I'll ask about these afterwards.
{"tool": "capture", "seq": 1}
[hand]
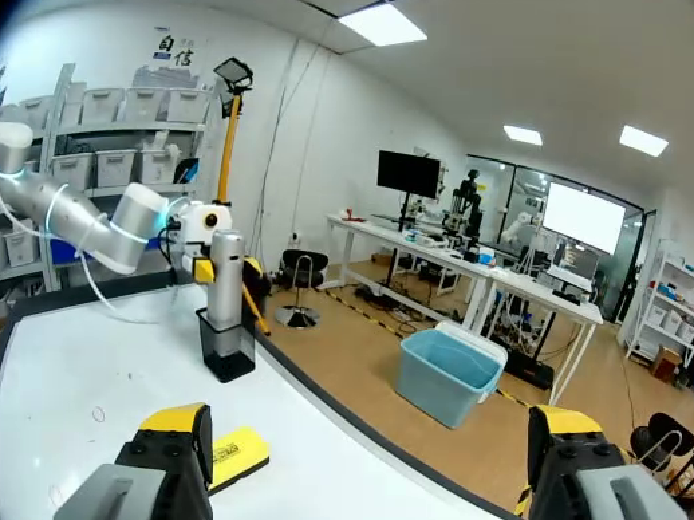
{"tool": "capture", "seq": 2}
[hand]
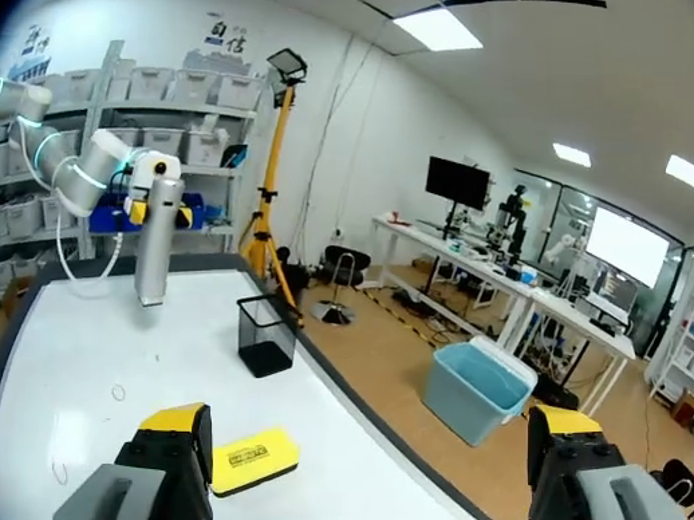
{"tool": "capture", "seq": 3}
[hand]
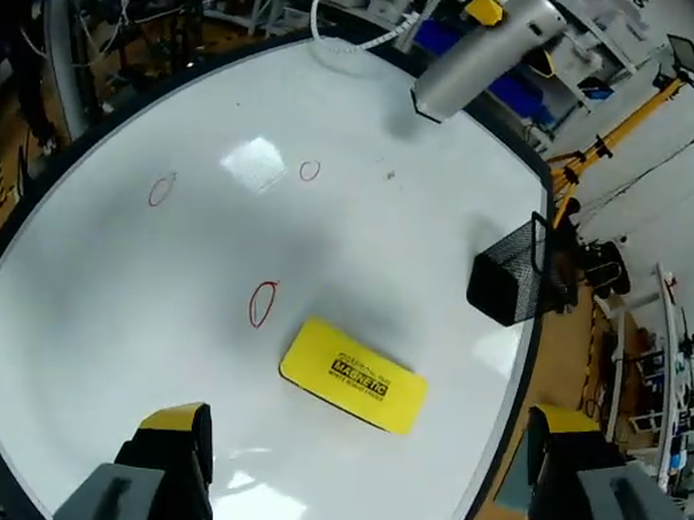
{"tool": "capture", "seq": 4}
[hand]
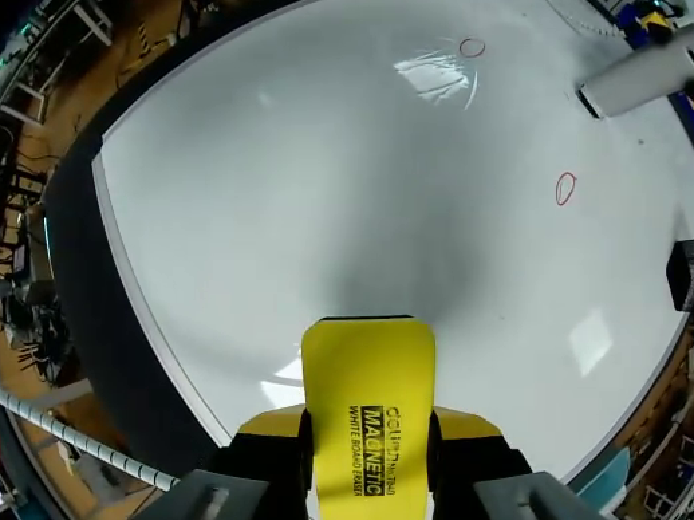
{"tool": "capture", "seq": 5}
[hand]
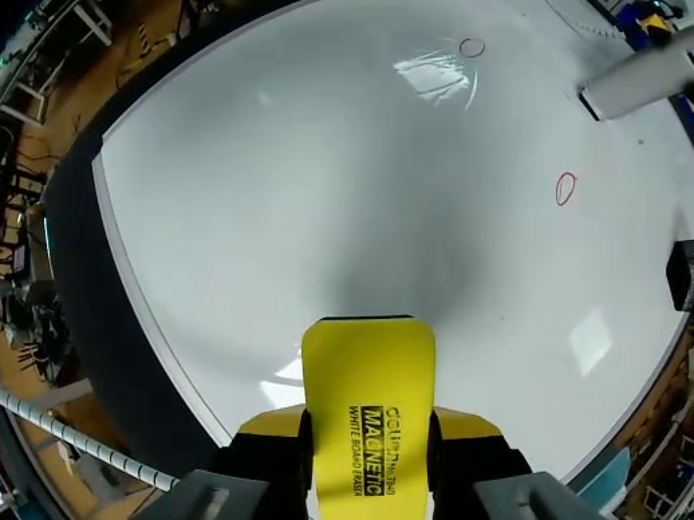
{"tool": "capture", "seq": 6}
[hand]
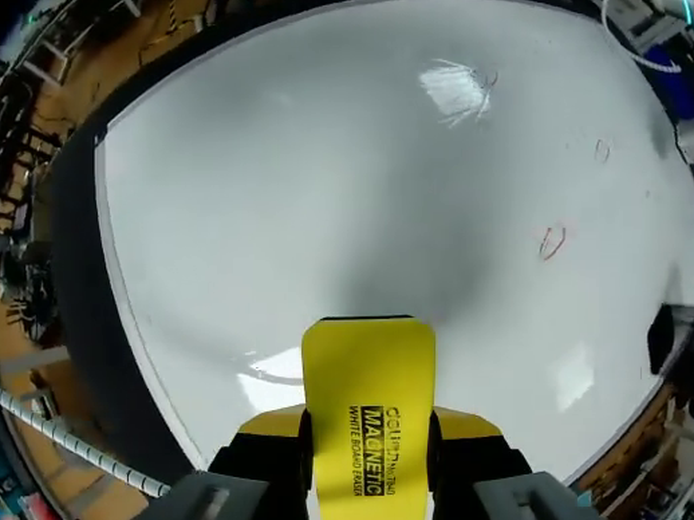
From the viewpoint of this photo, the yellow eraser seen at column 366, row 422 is 0.09 meters away.
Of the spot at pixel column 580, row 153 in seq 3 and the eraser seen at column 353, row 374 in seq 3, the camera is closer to the eraser seen at column 353, row 374 in seq 3.
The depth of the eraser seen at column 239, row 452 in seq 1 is 0.24 meters.
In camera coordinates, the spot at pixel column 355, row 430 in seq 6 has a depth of 0.09 meters.
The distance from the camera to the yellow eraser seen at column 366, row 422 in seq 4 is 0.09 meters.
